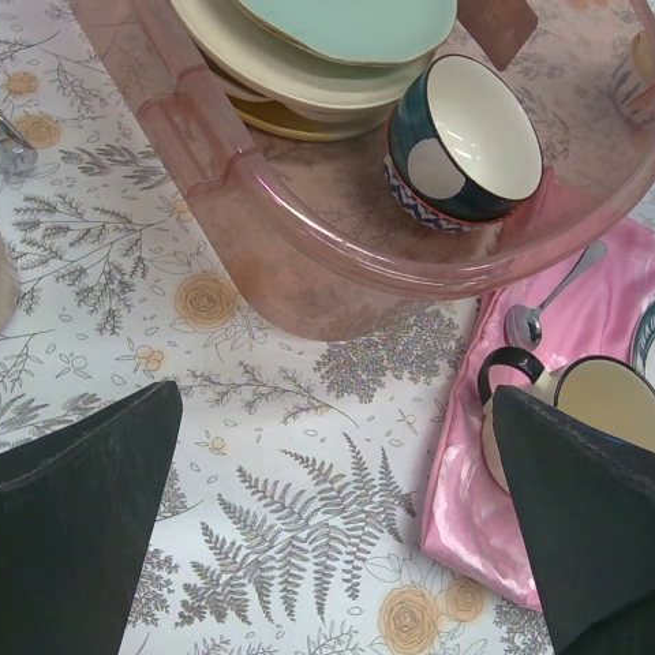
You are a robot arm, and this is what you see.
Question: Is the pixel column number of the spoon at (521,319) lower than that of the image's centre column?
Answer: No

Question: Is the spoon at (521,319) inside a full-height crop that spans from the image's left edge to the gripper?
Answer: No

